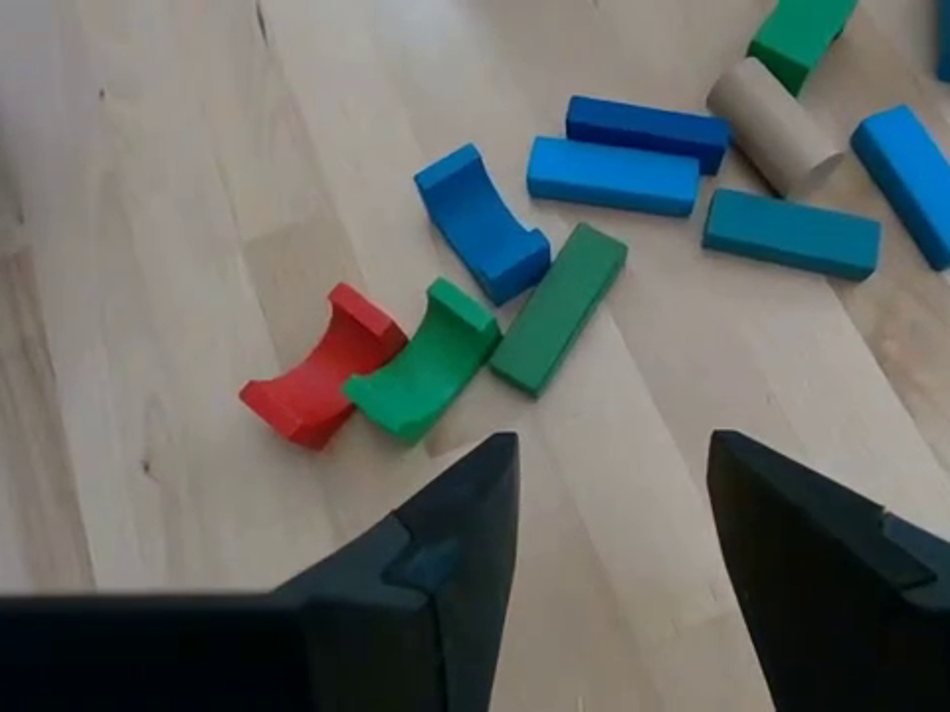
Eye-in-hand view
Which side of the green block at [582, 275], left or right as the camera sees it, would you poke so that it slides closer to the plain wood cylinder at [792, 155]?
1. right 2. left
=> 2
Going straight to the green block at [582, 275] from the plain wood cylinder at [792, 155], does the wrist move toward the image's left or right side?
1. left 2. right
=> 1
